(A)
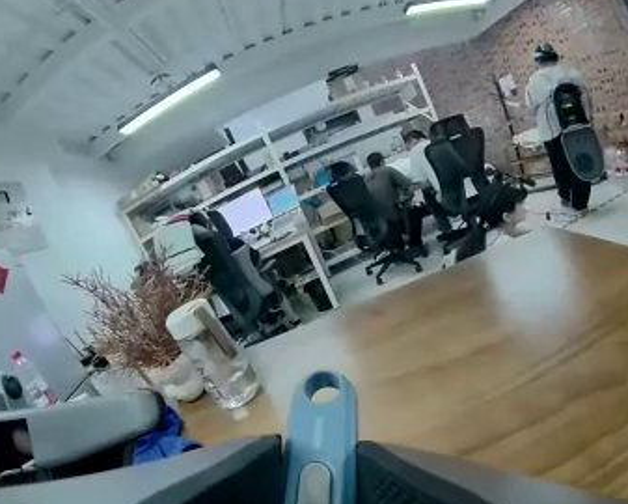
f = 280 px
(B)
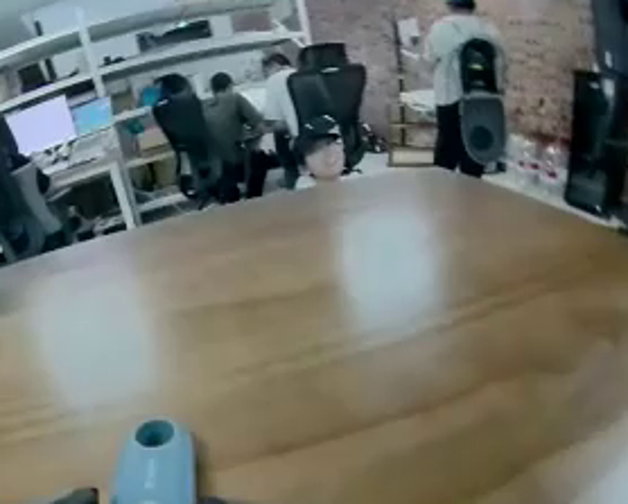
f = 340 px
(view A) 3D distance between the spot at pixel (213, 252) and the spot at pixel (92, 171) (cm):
276
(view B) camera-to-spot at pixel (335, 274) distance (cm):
27
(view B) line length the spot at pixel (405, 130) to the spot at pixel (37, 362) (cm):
461
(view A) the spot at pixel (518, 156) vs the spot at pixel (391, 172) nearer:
spot at pixel (391, 172)
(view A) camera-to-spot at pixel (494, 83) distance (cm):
341
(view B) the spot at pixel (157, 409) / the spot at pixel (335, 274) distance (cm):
16
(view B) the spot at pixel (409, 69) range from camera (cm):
407
